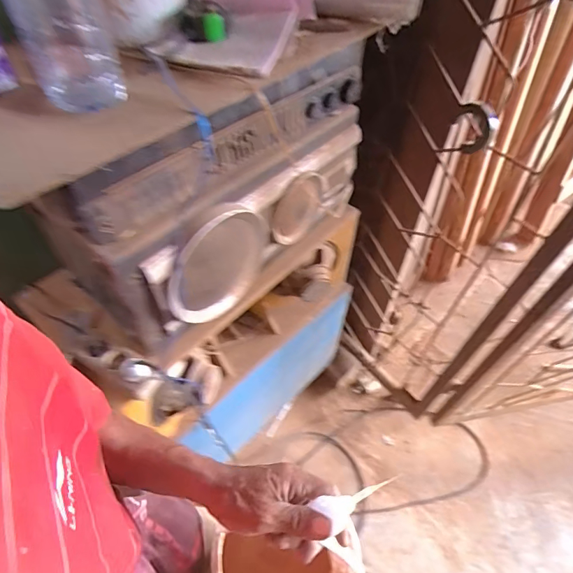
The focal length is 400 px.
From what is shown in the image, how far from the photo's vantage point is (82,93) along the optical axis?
0.456 m

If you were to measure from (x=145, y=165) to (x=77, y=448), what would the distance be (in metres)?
0.341

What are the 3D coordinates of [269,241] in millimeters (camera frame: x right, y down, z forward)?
(-35, -91, 799)

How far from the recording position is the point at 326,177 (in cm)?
83.4

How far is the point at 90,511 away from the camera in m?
0.301

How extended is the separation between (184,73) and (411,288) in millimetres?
1708

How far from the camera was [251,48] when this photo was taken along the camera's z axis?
1.879ft

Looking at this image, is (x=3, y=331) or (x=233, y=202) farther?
(x=233, y=202)

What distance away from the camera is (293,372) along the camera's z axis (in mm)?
1381

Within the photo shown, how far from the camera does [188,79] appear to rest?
0.523 m

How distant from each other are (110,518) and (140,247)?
341 mm

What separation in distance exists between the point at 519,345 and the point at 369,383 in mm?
713

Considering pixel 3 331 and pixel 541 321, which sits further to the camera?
pixel 541 321

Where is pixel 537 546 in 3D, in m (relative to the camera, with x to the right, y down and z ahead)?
(0.836, 0.864, 1.319)

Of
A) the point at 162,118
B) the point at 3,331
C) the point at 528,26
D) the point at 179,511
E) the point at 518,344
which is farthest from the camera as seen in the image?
the point at 528,26

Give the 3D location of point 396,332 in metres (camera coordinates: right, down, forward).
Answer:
(0.376, 0.159, 1.352)

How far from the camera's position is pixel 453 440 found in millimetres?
1536

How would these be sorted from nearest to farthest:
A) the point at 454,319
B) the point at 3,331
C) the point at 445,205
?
the point at 3,331
the point at 445,205
the point at 454,319

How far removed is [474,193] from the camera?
1.678 meters

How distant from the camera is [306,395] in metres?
1.617

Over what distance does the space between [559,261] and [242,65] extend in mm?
709

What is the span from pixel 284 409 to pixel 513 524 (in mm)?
870

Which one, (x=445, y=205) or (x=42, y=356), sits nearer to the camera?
(x=42, y=356)
